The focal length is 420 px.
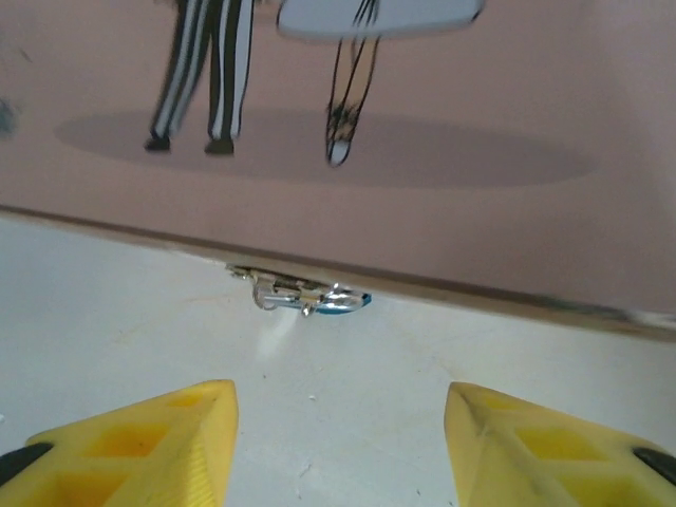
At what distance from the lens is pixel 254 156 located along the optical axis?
7.6 cm

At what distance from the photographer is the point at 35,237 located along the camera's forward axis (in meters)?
0.22

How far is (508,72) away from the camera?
61mm

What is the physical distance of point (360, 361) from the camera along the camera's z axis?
15.1 centimetres

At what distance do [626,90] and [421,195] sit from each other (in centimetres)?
3.0

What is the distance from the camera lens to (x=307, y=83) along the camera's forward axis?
0.240ft

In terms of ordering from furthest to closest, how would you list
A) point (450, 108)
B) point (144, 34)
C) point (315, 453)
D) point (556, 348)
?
point (315, 453) → point (556, 348) → point (144, 34) → point (450, 108)

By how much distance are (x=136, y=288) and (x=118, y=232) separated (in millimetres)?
115

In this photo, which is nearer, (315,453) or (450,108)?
(450,108)

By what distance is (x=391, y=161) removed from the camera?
0.219 ft

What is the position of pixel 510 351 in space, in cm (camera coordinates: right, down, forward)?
(5.7, 3.2, 13.4)

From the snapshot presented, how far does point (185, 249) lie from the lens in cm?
8.0

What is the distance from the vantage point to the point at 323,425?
0.15 meters

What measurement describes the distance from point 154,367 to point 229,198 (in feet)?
0.44

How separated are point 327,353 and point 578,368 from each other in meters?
0.08

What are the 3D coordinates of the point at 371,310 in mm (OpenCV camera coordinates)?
(13, 21, 151)

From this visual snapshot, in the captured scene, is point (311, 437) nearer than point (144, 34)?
No

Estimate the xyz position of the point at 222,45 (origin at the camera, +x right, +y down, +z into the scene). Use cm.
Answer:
(-2.2, -4.0, 8.0)

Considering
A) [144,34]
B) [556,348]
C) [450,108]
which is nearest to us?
[450,108]

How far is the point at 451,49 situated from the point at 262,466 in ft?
0.51

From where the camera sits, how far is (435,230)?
0.06 m

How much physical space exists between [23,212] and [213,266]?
84 mm

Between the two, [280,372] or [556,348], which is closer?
[556,348]
